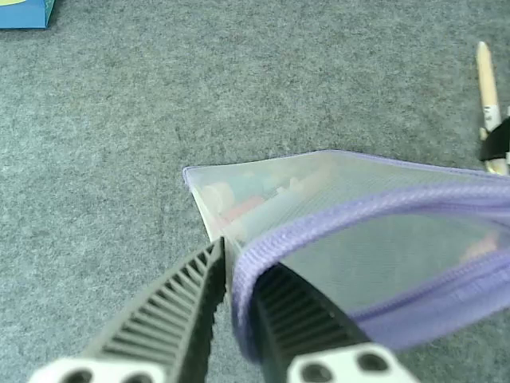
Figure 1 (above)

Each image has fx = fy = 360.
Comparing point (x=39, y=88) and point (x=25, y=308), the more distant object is point (x=39, y=88).
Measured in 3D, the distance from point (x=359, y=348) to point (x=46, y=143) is 33.7 centimeters.
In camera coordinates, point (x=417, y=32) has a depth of 34.3 centimeters.
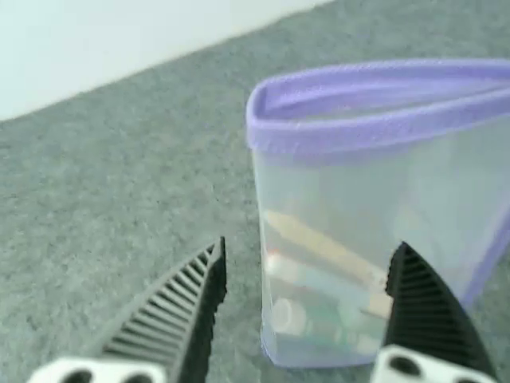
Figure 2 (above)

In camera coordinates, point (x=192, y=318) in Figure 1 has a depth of 9.3 centimeters.
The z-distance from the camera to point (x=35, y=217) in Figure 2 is 35.5 centimeters.
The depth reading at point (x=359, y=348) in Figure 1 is 8.0 centimeters.
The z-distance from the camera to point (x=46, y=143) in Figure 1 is 33.0 centimeters.
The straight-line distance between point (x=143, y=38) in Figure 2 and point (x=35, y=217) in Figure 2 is 25.1 centimeters.
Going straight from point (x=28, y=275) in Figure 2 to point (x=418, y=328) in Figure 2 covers 33.5 centimeters.
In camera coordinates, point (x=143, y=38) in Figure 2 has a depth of 45.3 centimeters.
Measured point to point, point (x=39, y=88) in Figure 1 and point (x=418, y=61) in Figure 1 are 35.8 centimeters apart.
